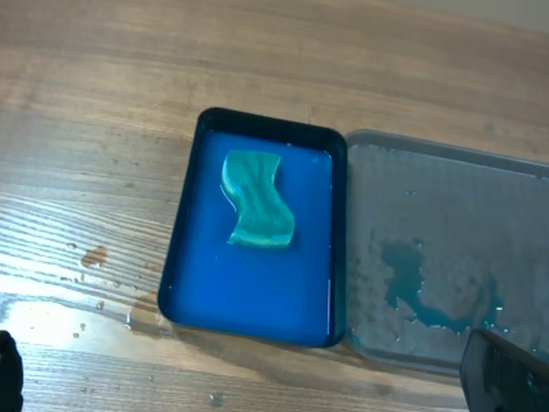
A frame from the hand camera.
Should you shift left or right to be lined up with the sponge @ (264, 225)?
Right, as far as I can tell.
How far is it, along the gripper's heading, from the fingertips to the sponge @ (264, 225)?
That'd be 35.0 cm.
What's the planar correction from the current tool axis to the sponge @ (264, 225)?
Shift 2.4 cm right and 16.8 cm down.
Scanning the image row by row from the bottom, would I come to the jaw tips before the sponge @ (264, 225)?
Yes.
